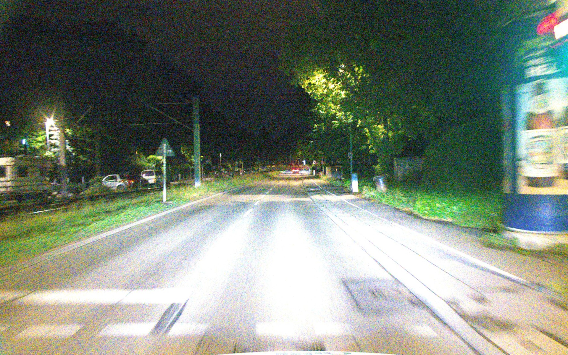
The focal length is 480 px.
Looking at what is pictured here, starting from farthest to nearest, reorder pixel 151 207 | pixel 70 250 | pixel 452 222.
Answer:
pixel 151 207 > pixel 452 222 > pixel 70 250

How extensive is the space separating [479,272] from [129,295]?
4.66 metres

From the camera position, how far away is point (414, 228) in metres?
11.5

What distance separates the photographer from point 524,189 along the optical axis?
8.34 m

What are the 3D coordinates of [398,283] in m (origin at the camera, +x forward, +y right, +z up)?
(6.63, 1.53, -1.44)

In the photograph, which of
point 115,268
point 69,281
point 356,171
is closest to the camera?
point 69,281

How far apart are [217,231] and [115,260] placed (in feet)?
14.3

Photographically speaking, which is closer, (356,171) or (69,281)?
(69,281)

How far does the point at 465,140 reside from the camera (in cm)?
1237

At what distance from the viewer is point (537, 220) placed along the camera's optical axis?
26.8 ft

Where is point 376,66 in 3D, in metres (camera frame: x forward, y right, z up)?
(23.32, 4.27, 5.04)

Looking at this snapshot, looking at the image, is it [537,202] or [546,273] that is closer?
[546,273]

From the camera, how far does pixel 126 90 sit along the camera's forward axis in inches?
1440

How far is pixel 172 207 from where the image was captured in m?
18.8

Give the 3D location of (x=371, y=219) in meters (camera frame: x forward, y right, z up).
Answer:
(13.94, 2.43, -1.24)

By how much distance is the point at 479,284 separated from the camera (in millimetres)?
6014

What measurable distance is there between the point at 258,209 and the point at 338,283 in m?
12.5

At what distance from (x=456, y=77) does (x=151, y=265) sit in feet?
71.1

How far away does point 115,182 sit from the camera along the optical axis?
43.3 m

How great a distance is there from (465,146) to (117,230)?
9.09 metres

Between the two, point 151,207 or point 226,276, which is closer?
point 226,276

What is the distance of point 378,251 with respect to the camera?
860 centimetres

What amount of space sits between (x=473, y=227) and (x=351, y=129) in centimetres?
2081
